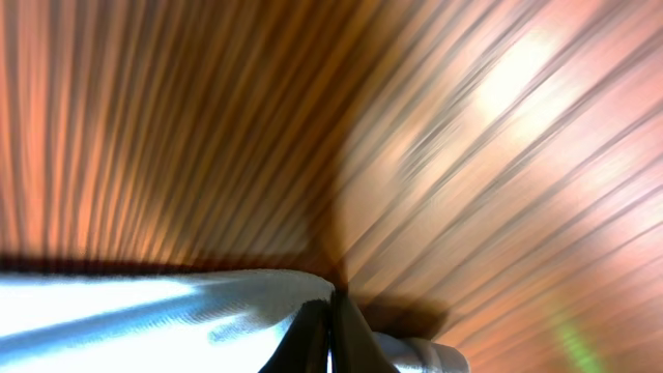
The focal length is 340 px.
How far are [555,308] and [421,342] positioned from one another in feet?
0.135

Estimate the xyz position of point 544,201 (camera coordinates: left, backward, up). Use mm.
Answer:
(-46, -71, -4)

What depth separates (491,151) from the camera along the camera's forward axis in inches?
2.50

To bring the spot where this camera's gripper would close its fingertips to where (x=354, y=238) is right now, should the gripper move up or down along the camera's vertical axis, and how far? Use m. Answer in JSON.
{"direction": "up", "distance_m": 0.022}

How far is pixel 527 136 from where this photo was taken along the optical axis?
0.061 m

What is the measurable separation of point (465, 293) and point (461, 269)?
1.2cm

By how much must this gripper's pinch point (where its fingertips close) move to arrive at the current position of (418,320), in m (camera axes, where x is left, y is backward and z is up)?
(-0.028, -0.008, -0.007)

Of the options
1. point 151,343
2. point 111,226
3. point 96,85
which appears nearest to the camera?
point 96,85

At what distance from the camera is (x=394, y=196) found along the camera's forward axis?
0.070 meters

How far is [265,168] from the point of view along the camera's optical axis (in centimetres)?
6.6

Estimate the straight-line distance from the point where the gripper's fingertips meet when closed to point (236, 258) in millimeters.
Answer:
30

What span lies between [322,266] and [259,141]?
3.9cm

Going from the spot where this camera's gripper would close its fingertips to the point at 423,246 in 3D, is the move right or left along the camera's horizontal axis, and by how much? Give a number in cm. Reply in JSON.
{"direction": "right", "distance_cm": 2.3}

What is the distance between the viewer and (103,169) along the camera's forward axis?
0.066 metres

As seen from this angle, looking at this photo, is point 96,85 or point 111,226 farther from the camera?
point 111,226

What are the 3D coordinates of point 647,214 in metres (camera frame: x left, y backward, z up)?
(-0.071, -0.074, -0.007)

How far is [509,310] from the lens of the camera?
9.9cm

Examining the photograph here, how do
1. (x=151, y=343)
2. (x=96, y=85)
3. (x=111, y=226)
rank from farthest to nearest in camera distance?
(x=151, y=343)
(x=111, y=226)
(x=96, y=85)

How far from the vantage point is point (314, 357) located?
6.0 centimetres

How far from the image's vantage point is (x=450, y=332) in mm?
107

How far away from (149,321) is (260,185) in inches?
2.43

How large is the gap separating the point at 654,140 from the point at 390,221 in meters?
0.051

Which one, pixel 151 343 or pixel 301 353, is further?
pixel 151 343

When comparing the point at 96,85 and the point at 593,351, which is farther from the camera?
the point at 593,351

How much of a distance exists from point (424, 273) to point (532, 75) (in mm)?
53

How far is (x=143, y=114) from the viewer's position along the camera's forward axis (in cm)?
5.8

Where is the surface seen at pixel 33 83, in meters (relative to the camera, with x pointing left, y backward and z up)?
(0.049, -0.055, 0.017)
